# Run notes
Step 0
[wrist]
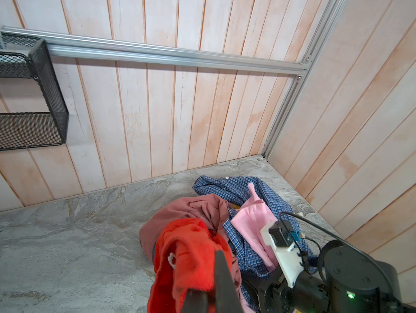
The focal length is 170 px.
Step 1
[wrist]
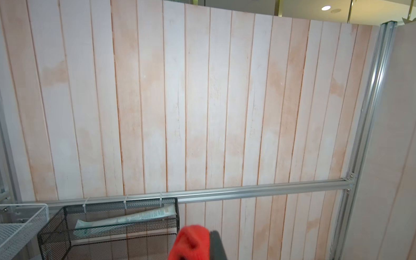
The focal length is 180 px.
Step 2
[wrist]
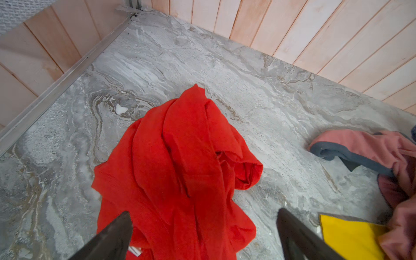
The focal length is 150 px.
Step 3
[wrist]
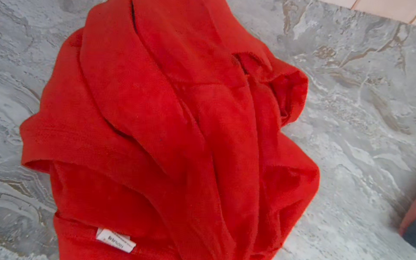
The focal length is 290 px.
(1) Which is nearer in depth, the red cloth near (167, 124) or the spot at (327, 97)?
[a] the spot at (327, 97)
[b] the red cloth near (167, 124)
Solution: [b]
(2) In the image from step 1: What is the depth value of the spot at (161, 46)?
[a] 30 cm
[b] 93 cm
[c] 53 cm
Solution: [c]
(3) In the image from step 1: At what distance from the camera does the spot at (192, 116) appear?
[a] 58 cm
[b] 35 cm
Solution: [a]
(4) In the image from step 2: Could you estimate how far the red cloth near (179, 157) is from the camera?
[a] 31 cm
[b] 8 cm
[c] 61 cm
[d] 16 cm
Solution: [d]
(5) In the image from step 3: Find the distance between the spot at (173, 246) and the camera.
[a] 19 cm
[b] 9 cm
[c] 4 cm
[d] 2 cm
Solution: [a]
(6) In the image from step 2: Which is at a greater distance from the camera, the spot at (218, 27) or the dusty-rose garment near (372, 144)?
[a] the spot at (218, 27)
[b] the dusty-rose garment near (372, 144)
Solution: [a]
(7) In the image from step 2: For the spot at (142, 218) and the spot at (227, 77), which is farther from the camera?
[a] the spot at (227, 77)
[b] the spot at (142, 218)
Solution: [a]
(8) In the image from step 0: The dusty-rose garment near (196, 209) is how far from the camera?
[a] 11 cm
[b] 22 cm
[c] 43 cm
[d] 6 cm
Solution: [c]
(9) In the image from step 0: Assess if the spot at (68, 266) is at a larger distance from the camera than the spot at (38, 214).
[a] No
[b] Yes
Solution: [a]
